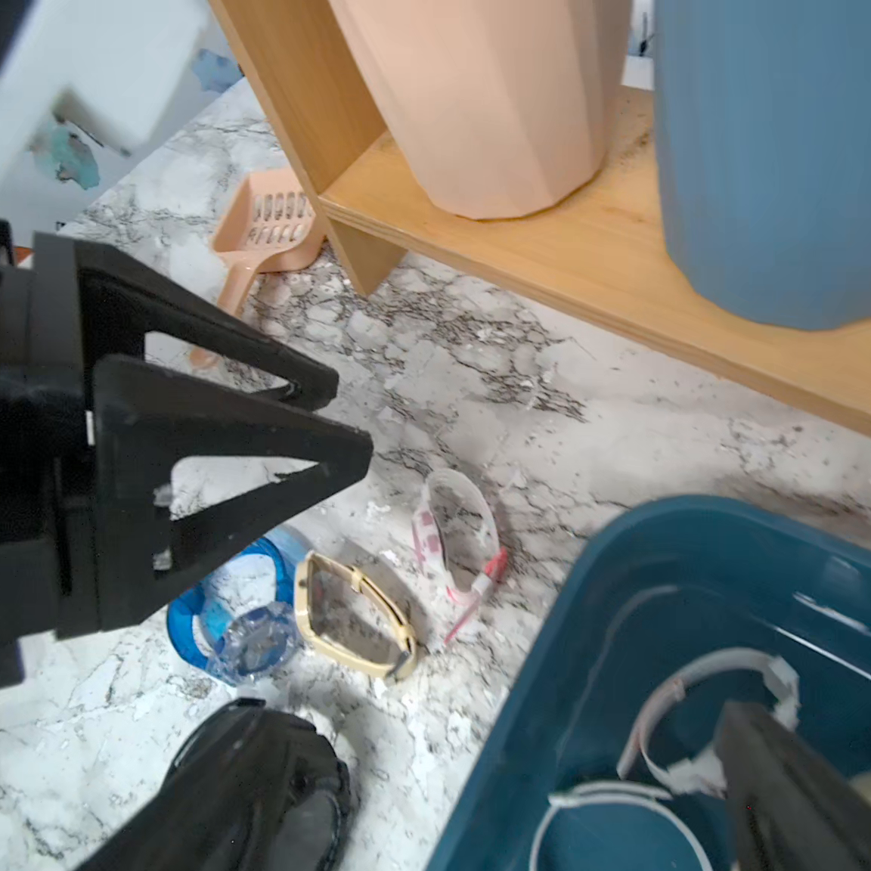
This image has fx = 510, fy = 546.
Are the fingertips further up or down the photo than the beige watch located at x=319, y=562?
Down
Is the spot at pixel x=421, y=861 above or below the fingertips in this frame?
Below
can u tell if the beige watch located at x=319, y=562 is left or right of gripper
Left
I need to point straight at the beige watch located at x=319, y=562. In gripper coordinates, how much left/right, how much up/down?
Left: 0.087 meters and down: 0.076 meters
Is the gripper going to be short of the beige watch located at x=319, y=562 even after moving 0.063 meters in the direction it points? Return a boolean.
True
